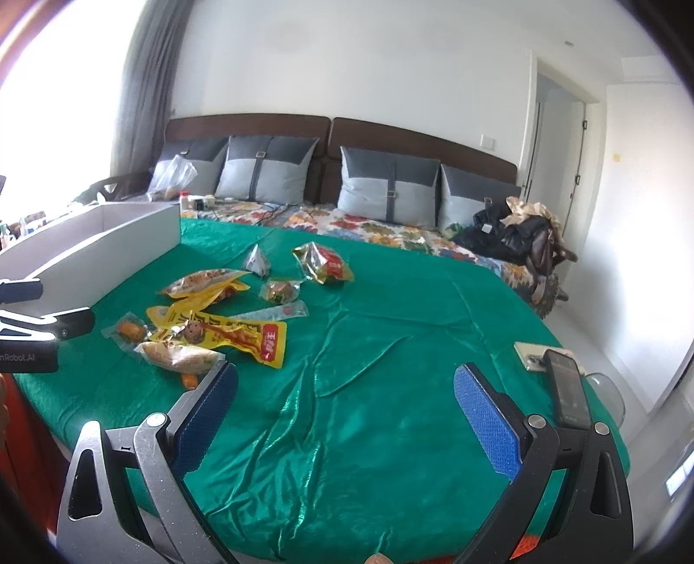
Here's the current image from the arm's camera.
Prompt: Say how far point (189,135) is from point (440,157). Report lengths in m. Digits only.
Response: 1.70

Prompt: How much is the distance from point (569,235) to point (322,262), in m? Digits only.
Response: 2.51

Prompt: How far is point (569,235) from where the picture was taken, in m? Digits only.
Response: 1.76

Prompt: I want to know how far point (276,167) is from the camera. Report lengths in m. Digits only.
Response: 1.36

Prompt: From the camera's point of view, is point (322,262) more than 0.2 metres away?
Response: Yep

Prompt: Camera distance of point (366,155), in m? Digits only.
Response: 1.39

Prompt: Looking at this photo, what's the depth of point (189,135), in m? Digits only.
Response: 1.44

